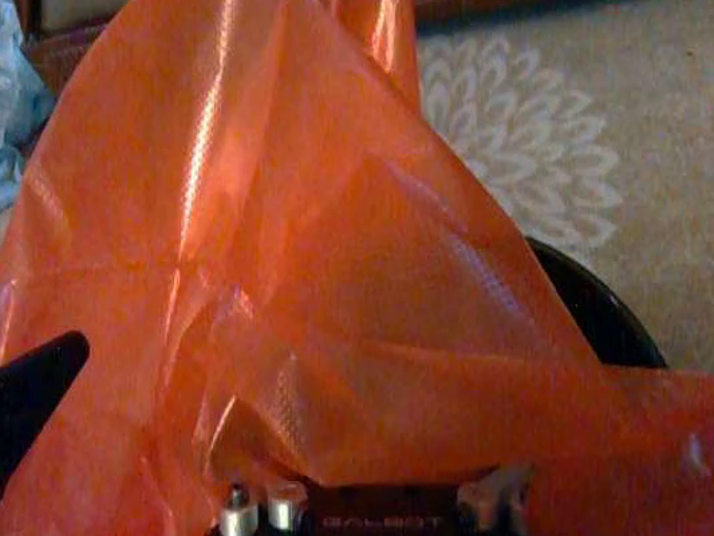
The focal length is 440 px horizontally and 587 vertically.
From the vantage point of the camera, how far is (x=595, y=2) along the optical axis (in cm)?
64.9

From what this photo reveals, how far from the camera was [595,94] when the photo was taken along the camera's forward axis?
58.7 cm

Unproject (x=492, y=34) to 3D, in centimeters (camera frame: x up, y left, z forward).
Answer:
(26.5, -20.4, 67.4)

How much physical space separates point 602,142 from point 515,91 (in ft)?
0.418

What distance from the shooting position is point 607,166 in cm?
54.1

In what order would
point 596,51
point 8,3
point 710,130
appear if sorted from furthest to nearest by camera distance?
1. point 8,3
2. point 596,51
3. point 710,130

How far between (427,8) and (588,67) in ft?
0.749

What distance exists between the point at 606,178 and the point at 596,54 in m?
0.163

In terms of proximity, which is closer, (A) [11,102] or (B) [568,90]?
(B) [568,90]

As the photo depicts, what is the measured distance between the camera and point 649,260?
48.2cm

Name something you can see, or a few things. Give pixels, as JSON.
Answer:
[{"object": "trash bin", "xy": [602, 323]}, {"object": "film", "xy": [315, 270]}]

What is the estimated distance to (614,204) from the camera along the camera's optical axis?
0.518 m

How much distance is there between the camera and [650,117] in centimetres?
55.4

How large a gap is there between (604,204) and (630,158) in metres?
0.061

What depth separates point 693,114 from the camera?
1.777 ft

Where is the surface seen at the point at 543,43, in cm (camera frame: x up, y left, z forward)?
(24.3, -26.9, 64.4)

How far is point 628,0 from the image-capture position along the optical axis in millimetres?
637
